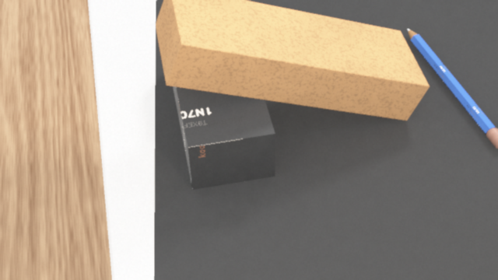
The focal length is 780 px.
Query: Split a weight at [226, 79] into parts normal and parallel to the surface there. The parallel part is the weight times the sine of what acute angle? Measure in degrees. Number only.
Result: 90
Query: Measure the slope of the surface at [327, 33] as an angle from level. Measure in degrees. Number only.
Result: 22
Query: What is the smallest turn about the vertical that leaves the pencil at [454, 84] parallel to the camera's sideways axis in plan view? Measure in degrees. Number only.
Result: 70
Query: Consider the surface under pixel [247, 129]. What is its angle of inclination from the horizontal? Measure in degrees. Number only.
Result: 0
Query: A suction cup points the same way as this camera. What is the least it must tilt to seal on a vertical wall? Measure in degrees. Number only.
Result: 47
